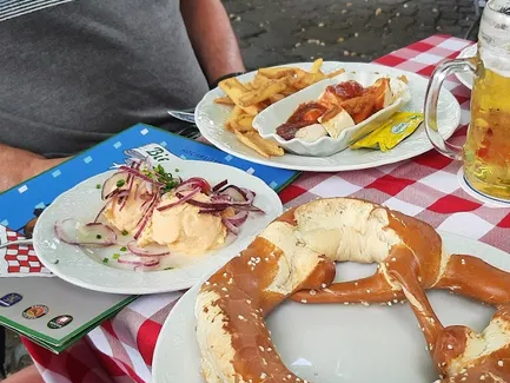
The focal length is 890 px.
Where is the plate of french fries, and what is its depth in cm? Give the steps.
Pixel: (286, 83)
Endpoints: (194, 113), (458, 120)
Span in the image = √((458 - 194)² + (120 - 113)²) = 264 px
Actual span ≈ 27.7 cm
Depth = focal length × actual span / span in the image = 890 × 27.7 / 264 = 93.4 cm
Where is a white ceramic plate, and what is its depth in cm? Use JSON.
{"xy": [375, 375], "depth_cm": 58.5}
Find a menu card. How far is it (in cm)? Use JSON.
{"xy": [18, 266], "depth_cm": 71.9}
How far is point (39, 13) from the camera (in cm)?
105.6
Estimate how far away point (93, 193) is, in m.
0.79
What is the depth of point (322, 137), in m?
0.85
